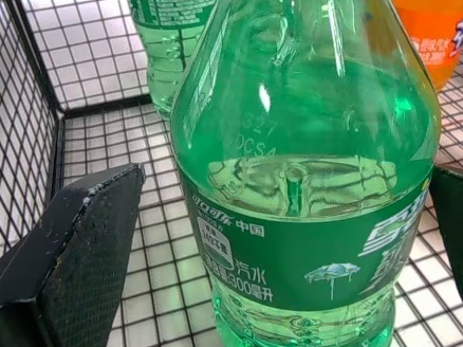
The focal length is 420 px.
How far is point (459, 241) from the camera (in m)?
0.088
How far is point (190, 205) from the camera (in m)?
0.097
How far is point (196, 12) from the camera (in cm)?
21.5
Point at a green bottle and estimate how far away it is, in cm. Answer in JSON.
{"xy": [307, 112], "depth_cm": 7.9}
